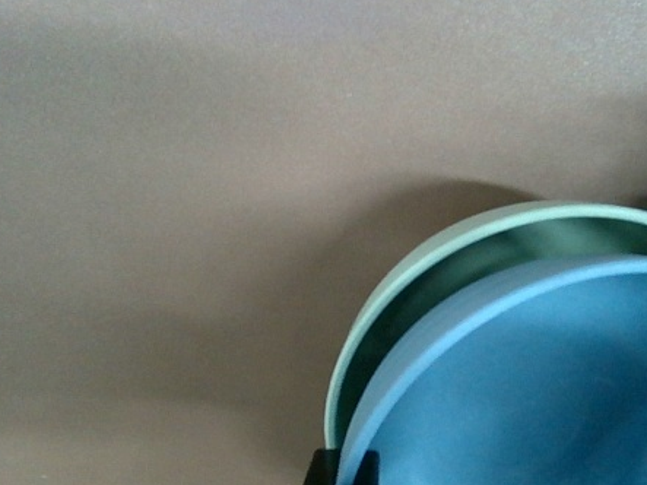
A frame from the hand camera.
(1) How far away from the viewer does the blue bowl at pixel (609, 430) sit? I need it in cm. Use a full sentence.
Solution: The blue bowl at pixel (609, 430) lies at roughly 18.6 cm from the camera.
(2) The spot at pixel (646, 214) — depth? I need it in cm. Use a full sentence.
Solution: Along the camera's viewing axis, the spot at pixel (646, 214) is 17.0 cm out.
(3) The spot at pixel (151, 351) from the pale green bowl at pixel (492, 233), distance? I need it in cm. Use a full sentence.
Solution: From the spot at pixel (151, 351) to the pale green bowl at pixel (492, 233) it is 13.1 cm.
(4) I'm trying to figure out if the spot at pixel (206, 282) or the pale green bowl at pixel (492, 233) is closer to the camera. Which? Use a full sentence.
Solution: Of the spot at pixel (206, 282) and the pale green bowl at pixel (492, 233), the shallower in depth is the pale green bowl at pixel (492, 233).
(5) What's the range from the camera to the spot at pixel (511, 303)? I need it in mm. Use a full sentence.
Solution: The distance between the lens and the spot at pixel (511, 303) is 128 mm.
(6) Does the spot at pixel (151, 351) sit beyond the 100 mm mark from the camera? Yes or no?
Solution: yes
